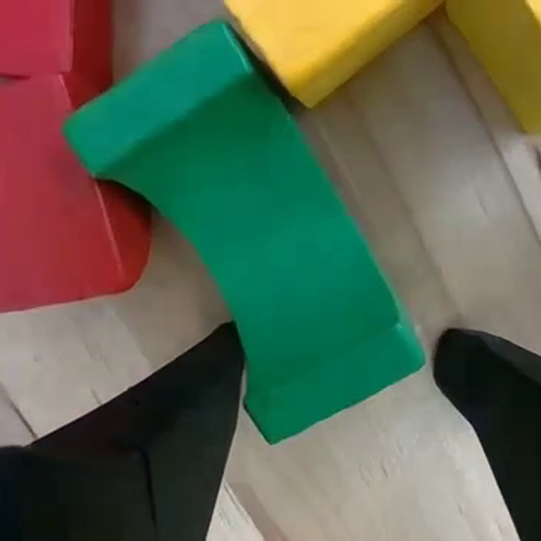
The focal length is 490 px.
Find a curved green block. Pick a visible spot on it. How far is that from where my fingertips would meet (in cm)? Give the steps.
Where the fingertips would meet: pixel (363, 352), depth ≈ 10.9 cm
Curved green block: pixel (253, 226), depth ≈ 8.6 cm
Forward = object depth − fingertip depth = 8.6 − 10.9 = -2.3 cm
Right of the fingertips ≈ -2.2 cm
Down from the fingertips ≈ -2.6 cm
Straight-line distance = √(forward² + right² + down²) = √((-2.3)² + (-2.2)² + (-2.6)²) = 4.1 cm
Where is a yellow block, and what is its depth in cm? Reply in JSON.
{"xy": [320, 38], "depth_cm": 6.3}
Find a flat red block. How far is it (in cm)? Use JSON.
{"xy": [27, 196], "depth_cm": 8.6}
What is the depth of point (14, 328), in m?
0.112
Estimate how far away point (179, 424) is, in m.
0.067
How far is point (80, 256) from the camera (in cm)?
8.8
